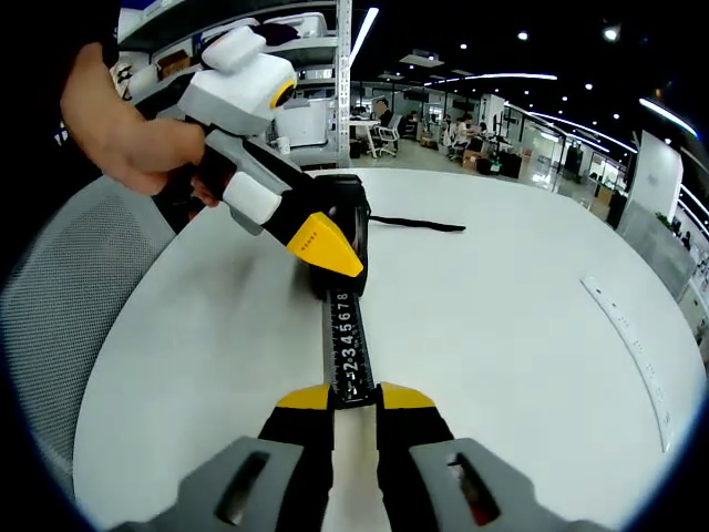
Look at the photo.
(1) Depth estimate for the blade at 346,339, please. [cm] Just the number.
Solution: 14.3
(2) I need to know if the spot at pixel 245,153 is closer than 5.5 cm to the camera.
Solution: no
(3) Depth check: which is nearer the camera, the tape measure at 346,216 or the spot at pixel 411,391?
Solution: spot at pixel 411,391
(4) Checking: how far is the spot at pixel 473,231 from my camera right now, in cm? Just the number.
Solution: 29.0
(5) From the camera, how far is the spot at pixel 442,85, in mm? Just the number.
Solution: 4393
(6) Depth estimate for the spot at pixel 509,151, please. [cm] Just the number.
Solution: 385.8
